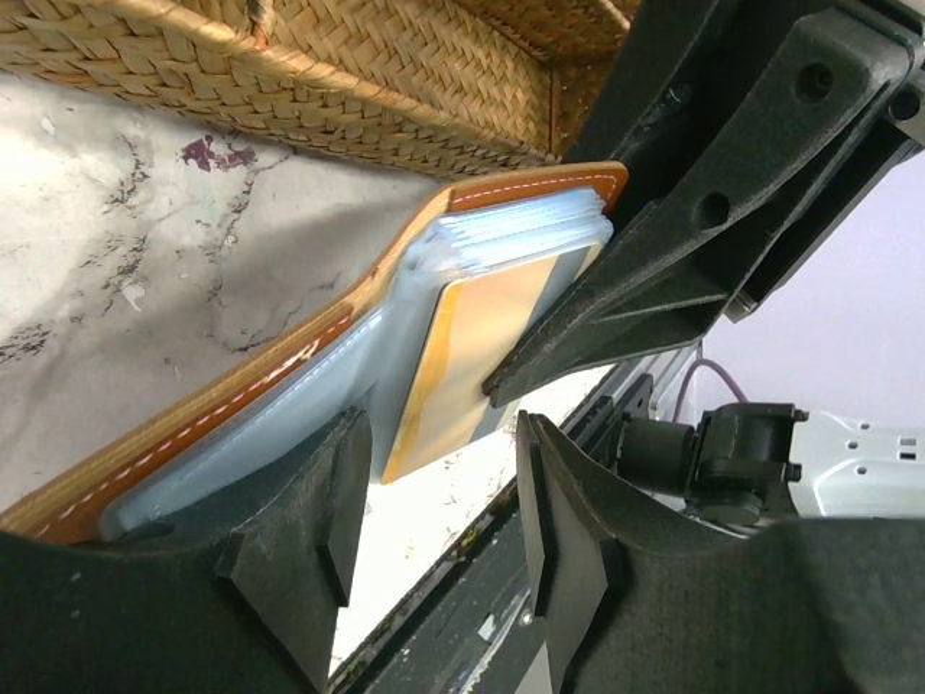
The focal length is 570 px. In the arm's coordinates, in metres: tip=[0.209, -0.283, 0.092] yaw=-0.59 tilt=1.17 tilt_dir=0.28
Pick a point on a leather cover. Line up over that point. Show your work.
Leather cover: pixel (62, 509)
Where the gripper would land: (415, 421)
Offset right in the image ~ -0.087 m
Offset up in the image ~ 0.004 m
Image right, in the arm's axes = (cos(yaw), sin(yaw)) = (cos(-0.59), sin(-0.59)) = (0.831, -0.556)
Image up, in the arm's axes = (-sin(yaw), cos(yaw)) = (0.556, 0.831)
Move = offset right * image right + offset up * image up = -0.087 * (0.831, -0.556) + 0.004 * (0.556, 0.831) = (-0.070, 0.052) m
Goal = tip + move = (0.209, -0.283) + (-0.070, 0.052) = (0.139, -0.231) m
Length of the move = sqrt((-0.070)**2 + 0.052**2) = 0.087 m
Lined up to begin with (within 0.02 m)? 0.087 >= 0.02, so no
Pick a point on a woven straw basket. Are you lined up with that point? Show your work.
Woven straw basket: pixel (438, 87)
Where the gripper would land: (415, 421)
Offset right in the image ~ 0.098 m
Offset up in the image ~ 0.131 m
Image right, in the arm's axes = (cos(yaw), sin(yaw)) = (cos(-0.59), sin(-0.59)) = (0.831, -0.556)
Image up, in the arm's axes = (-sin(yaw), cos(yaw)) = (0.556, 0.831)
Move = offset right * image right + offset up * image up = 0.098 * (0.831, -0.556) + 0.131 * (0.556, 0.831) = (0.154, 0.054) m
Goal = tip + move = (0.209, -0.283) + (0.154, 0.054) = (0.363, -0.229) m
Length of the move = sqrt(0.154**2 + 0.054**2) = 0.163 m
Lined up (within 0.02 m)? 0.163 >= 0.02, so no
